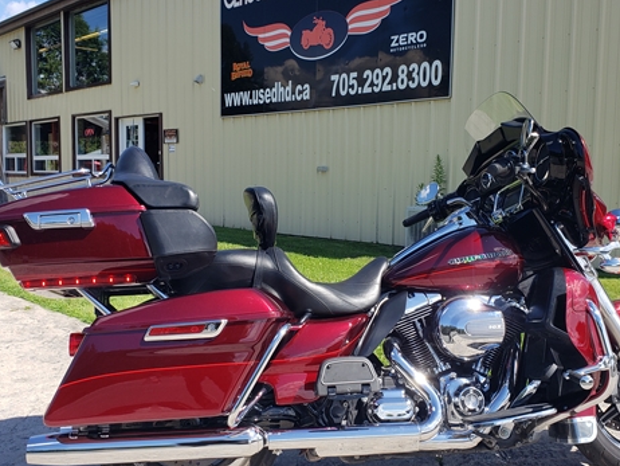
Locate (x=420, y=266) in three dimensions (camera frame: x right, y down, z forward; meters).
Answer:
(0.46, 0.14, 2.45)

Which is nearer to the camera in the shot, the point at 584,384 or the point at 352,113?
the point at 584,384

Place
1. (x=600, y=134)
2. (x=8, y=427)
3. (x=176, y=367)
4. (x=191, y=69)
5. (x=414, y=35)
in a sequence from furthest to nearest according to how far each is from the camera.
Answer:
(x=191, y=69) > (x=414, y=35) > (x=600, y=134) > (x=8, y=427) > (x=176, y=367)

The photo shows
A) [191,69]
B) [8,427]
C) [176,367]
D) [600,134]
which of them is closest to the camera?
[176,367]

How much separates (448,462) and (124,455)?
154cm

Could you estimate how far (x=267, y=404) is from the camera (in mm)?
2428

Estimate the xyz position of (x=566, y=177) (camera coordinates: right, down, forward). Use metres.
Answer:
(1.09, -0.23, 2.48)

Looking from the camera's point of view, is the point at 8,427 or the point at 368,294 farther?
the point at 8,427

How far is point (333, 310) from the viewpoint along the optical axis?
7.78 feet

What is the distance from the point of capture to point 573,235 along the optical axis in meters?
2.54

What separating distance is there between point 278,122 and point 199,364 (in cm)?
922

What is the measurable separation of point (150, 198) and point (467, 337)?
4.43 ft

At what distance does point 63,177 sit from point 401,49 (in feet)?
24.5

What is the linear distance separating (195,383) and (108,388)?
32 centimetres

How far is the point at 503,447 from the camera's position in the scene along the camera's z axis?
2.43 meters

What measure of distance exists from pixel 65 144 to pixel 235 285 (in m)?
16.4

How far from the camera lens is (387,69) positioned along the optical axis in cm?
924

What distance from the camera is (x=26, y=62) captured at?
18737mm

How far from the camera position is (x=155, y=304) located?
231 cm

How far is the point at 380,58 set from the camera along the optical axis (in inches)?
366

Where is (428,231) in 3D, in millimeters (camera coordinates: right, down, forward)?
(587, -6, 2925)

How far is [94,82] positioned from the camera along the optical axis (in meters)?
16.1

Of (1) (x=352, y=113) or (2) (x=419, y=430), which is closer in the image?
(2) (x=419, y=430)
